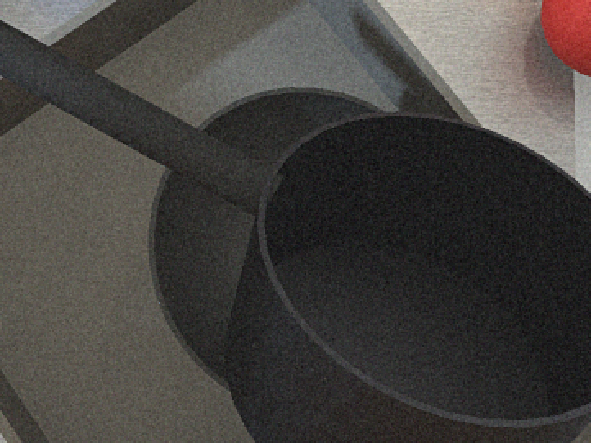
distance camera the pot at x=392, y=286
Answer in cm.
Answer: 51.8
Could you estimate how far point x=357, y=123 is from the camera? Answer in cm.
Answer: 46.2
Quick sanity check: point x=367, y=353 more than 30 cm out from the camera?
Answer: yes
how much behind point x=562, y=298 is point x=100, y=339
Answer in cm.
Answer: 8.2
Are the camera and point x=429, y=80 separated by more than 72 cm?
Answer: no
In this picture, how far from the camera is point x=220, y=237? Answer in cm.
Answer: 55.0
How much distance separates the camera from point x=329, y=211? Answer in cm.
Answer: 50.6
